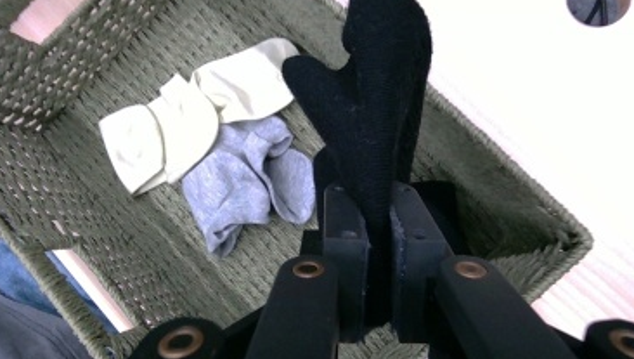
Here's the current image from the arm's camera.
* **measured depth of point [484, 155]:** 21.2 cm
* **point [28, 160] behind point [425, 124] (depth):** 7.7 cm
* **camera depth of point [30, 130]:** 37.1 cm
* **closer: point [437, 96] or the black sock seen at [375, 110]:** the black sock seen at [375, 110]
